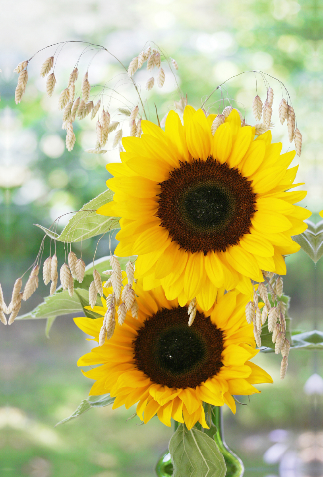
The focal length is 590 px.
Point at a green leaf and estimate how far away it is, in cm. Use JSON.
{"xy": [87, 222], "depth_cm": 45.1}
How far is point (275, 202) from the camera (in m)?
0.42
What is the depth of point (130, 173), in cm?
42.0
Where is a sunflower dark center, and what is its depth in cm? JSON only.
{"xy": [205, 206], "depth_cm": 44.3}
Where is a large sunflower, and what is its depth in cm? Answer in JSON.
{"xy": [204, 206], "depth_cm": 44.3}
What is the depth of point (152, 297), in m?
0.50
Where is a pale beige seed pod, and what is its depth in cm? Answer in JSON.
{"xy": [291, 123], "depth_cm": 44.4}
